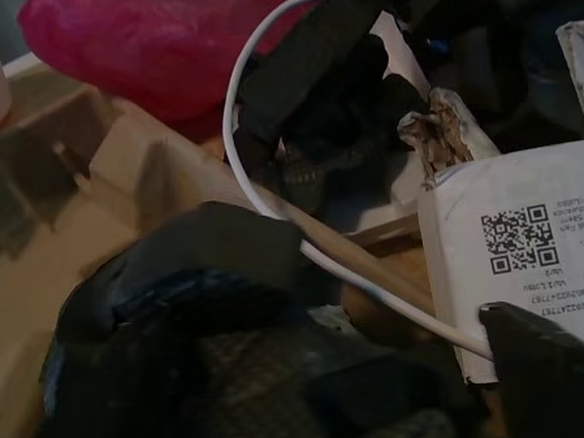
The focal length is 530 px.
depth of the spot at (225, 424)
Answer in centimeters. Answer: 9.9 cm
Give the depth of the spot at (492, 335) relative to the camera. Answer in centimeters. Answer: 10.3 cm
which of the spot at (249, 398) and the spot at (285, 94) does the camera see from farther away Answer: the spot at (285, 94)
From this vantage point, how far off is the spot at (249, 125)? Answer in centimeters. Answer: 21.8 cm
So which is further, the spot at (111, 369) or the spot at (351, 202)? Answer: the spot at (351, 202)
